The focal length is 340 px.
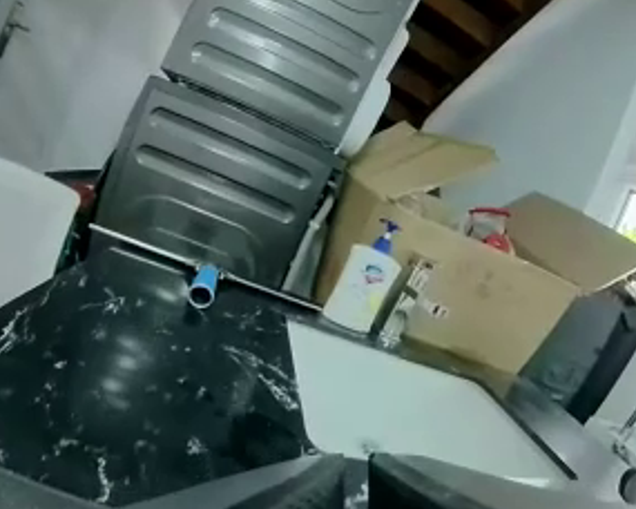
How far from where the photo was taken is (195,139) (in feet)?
2.67

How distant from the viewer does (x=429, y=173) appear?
0.70 metres

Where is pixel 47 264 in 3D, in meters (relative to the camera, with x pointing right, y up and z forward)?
(-0.503, -0.007, 0.549)

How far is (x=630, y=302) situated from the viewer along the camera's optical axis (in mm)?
1276

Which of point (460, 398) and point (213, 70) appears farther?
point (213, 70)

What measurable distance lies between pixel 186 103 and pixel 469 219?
75.4 centimetres

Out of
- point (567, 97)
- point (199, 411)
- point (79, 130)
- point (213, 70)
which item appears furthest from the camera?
point (79, 130)

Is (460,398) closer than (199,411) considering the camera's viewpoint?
No

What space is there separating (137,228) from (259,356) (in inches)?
25.35

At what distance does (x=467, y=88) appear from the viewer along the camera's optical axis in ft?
6.92

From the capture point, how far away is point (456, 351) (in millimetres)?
761

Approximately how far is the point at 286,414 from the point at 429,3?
7.028 ft

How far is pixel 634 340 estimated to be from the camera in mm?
1381

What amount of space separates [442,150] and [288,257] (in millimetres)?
489

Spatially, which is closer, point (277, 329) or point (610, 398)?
point (277, 329)

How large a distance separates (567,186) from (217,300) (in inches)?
50.67

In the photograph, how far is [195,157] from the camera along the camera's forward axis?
0.82m

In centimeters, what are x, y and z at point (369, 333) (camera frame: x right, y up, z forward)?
(9.9, -15.4, 63.6)

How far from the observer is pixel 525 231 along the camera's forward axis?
3.466ft

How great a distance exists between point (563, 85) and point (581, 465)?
63.53 inches

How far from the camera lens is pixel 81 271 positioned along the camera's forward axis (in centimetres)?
37.9

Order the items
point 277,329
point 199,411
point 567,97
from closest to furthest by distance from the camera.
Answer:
point 199,411
point 277,329
point 567,97

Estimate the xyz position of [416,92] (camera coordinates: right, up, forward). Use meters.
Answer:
(0.667, 1.154, 2.226)
